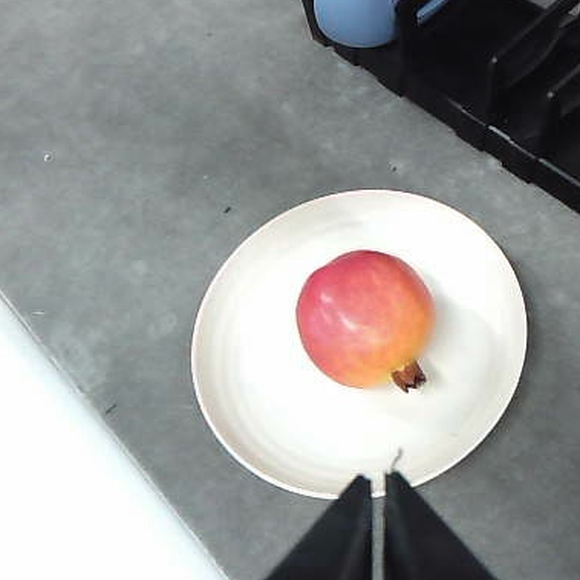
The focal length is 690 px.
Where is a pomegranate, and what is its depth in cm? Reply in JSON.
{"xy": [364, 311], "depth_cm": 37.1}
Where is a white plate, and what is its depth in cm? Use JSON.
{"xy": [306, 432], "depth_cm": 40.9}
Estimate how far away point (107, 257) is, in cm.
49.3
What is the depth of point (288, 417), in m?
0.41
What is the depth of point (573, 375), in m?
0.41
